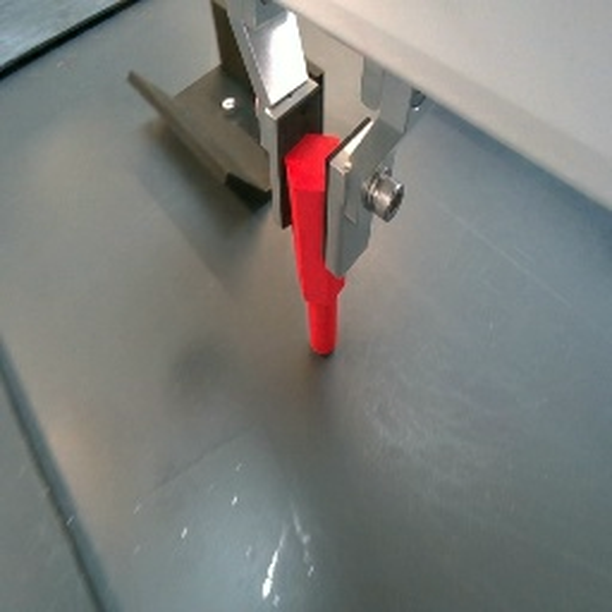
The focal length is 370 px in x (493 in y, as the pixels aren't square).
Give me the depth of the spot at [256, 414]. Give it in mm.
Approx. 200 millimetres.
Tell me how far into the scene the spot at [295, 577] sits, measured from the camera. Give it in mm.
Approx. 167 millimetres.
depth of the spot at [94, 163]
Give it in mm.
Approx. 288 millimetres.
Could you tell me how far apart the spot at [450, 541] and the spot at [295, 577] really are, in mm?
Approx. 72 millimetres.
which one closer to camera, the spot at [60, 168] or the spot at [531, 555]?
The spot at [531, 555].
